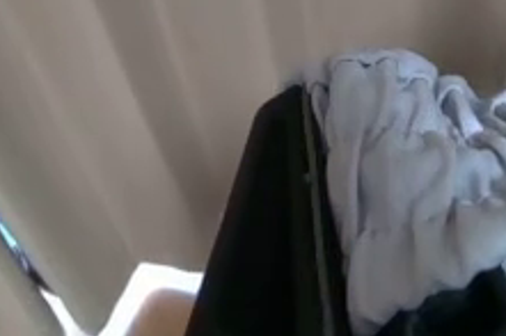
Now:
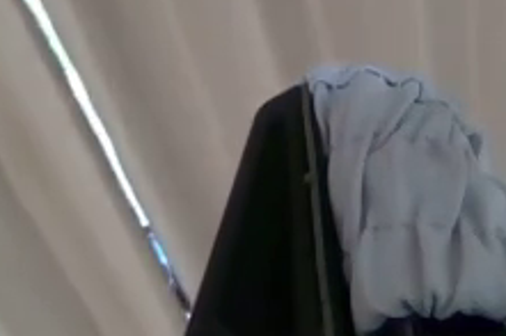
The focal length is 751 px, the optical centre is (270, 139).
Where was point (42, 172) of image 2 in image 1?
out of view
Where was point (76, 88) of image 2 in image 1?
out of view
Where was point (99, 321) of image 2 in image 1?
out of view
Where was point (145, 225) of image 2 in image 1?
out of view
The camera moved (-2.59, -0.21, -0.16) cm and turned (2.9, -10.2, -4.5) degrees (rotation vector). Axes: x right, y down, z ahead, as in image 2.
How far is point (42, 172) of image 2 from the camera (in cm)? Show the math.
Match in image 1: out of view, so can't triangulate
Estimated depth: about 85.2 cm
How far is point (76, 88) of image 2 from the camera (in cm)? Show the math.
Match in image 1: out of view, so can't triangulate
Estimated depth: about 75.6 cm
